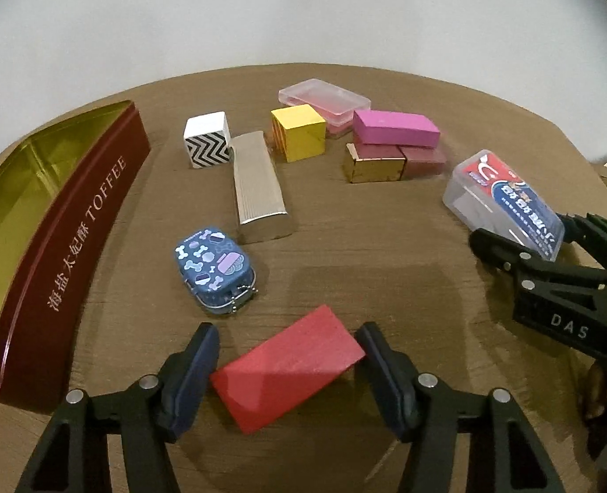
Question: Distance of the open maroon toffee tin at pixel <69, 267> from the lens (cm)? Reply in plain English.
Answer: The z-distance from the camera to the open maroon toffee tin at pixel <69, 267> is 11.1 cm.

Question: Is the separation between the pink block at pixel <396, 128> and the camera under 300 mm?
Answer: Yes

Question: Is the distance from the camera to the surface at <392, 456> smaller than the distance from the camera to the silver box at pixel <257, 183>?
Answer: Yes

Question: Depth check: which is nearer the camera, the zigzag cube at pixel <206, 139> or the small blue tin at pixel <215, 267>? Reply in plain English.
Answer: Of the zigzag cube at pixel <206, 139> and the small blue tin at pixel <215, 267>, the shallower in depth is the small blue tin.

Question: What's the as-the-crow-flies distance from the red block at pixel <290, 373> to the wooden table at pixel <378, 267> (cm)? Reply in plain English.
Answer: Measured point to point, the red block at pixel <290, 373> and the wooden table at pixel <378, 267> are 7.6 cm apart.

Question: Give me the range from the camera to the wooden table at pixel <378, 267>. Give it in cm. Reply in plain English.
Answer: Along the camera's viewing axis, the wooden table at pixel <378, 267> is 14.4 cm out.

